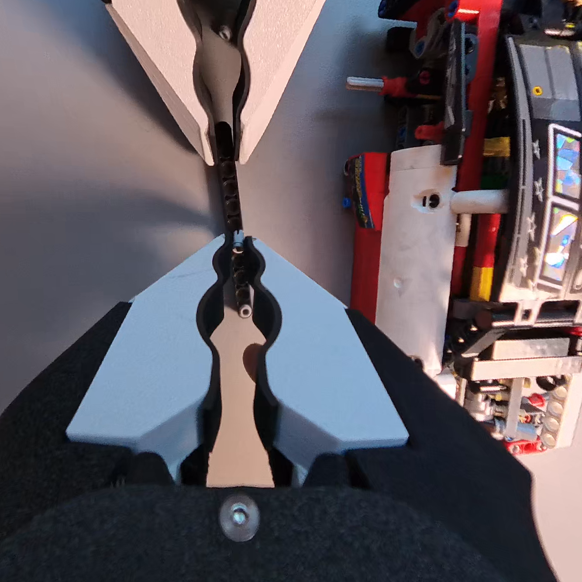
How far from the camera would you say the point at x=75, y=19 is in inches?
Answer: 4.8 in
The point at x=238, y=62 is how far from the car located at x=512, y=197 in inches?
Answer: 4.6 in
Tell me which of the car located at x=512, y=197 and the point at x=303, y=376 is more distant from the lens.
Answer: The car located at x=512, y=197
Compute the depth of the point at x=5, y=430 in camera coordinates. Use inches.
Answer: 2.3 in
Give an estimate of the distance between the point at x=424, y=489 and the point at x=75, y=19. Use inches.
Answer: 7.3 in
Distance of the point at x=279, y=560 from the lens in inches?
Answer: 1.9 in
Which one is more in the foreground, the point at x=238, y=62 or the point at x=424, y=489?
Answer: The point at x=424, y=489
